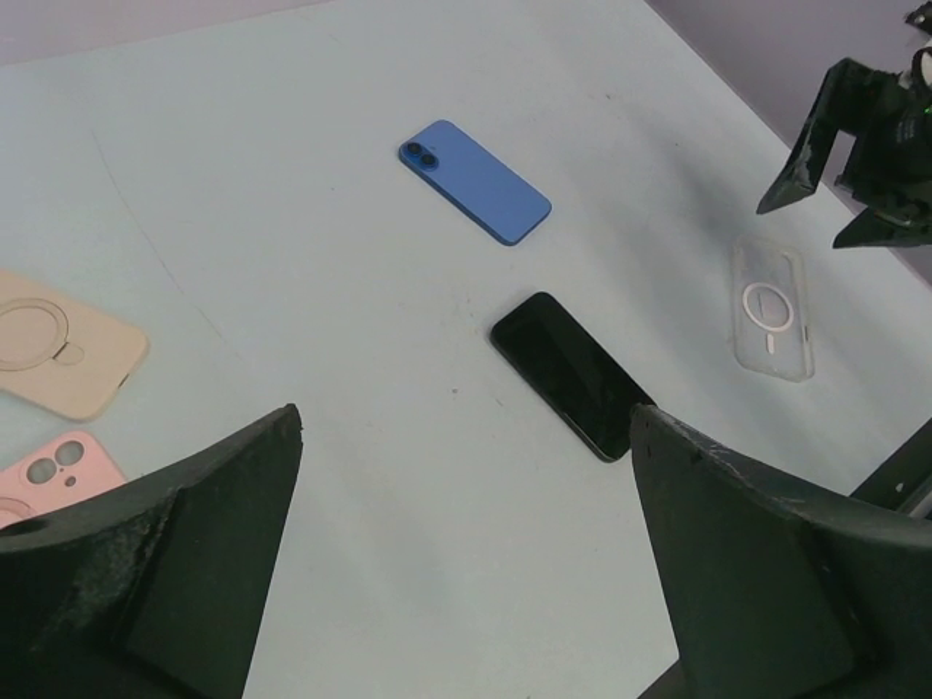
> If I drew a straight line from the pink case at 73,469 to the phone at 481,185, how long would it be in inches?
~15.5 in
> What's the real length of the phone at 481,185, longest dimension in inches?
~5.7 in
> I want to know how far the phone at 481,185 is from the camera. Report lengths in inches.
~21.1 in
